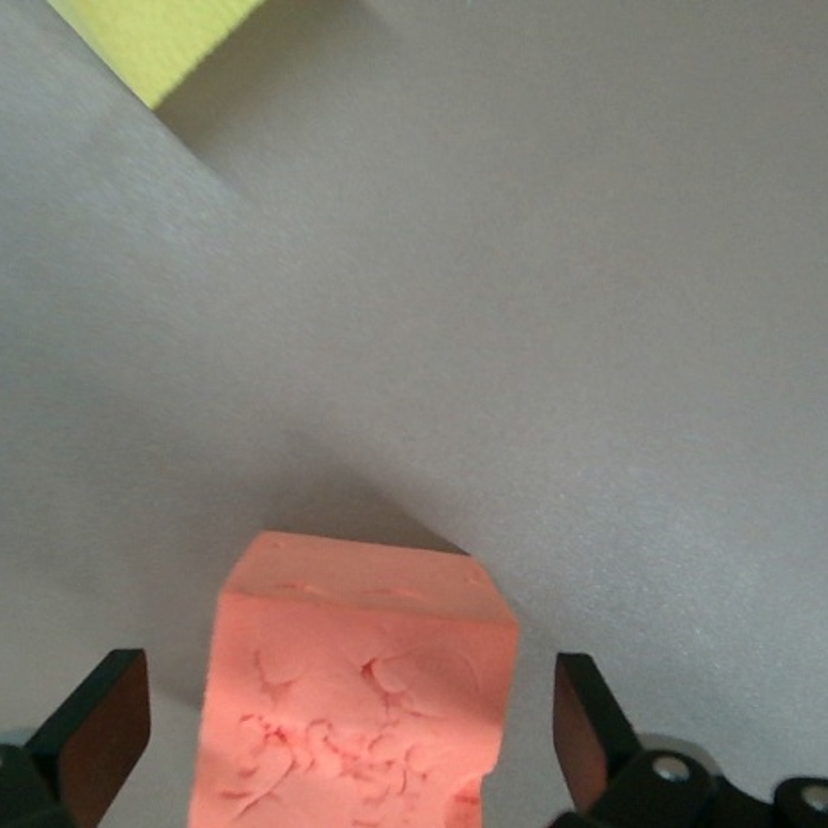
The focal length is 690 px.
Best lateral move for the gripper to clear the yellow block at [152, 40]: right.
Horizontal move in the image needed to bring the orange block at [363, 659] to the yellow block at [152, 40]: left.
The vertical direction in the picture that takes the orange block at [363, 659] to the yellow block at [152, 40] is up.
